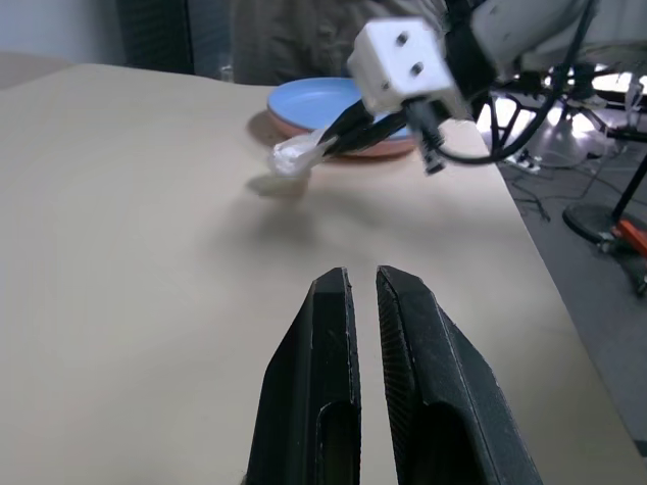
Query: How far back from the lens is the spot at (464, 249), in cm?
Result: 30.1 cm
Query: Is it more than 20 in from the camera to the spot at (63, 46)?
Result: yes
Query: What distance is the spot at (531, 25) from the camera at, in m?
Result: 0.234 m
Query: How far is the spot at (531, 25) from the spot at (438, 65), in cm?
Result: 5.7 cm
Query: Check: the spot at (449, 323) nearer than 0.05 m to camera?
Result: no
